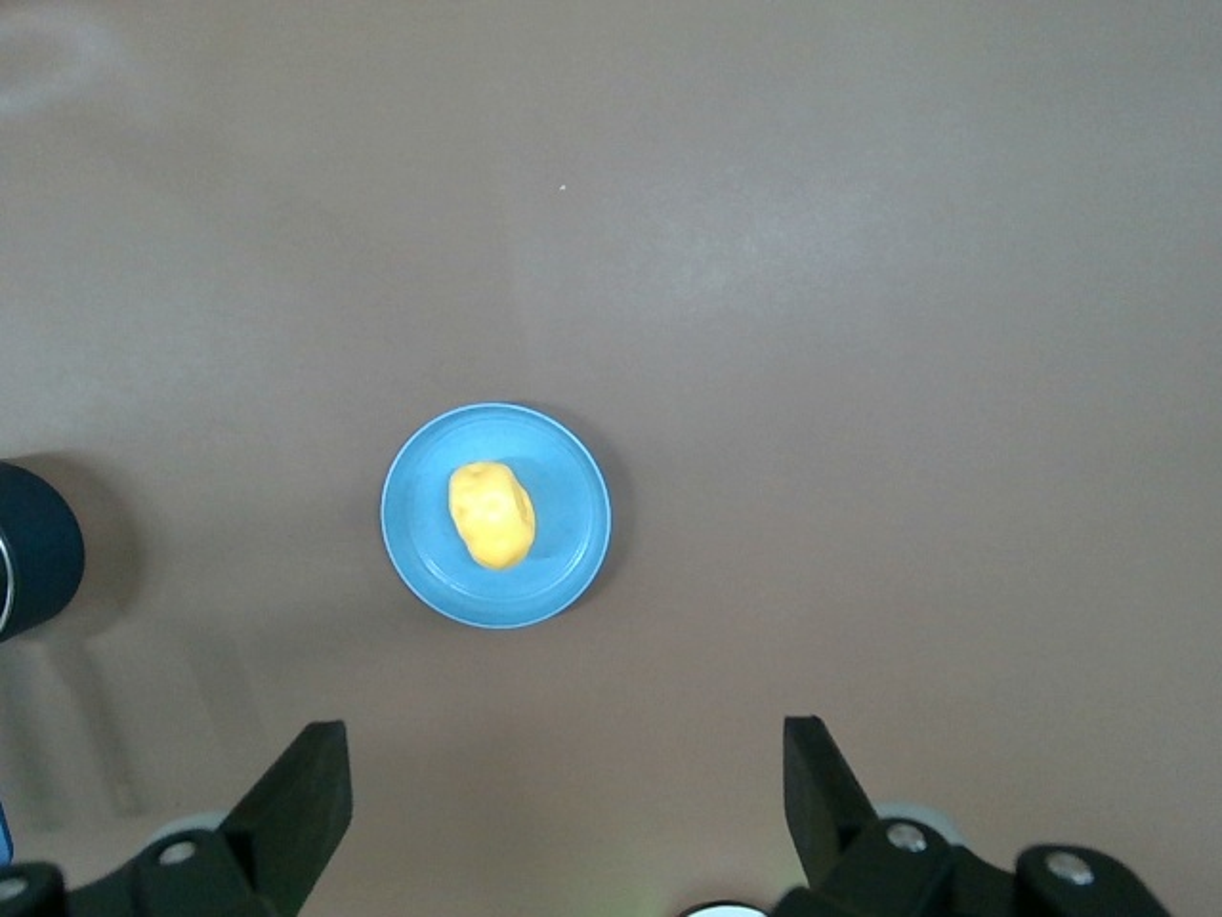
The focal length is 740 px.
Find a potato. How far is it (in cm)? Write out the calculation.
Location: (493, 514)
Edges: (475, 463), (510, 566)
Size in the image = sqrt((510 - 475)^2 + (566 - 463)^2) = 109 px
Real size ≈ 8.9 cm
Depth = focal length * real size / size in the image = 740 * 8.9 / 109 = 60.4 cm
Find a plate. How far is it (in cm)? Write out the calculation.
Location: (573, 543)
Edges: (380, 516), (611, 516)
Size in the image = 611 - 380 = 231 px
Real size ≈ 19.9 cm
Depth = focal length * real size / size in the image = 740 * 19.9 / 231 = 63.7 cm
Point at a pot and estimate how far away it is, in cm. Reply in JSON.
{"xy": [35, 554], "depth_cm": 60.7}
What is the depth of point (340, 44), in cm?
59.6
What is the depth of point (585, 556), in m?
0.636
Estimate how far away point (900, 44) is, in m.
0.586
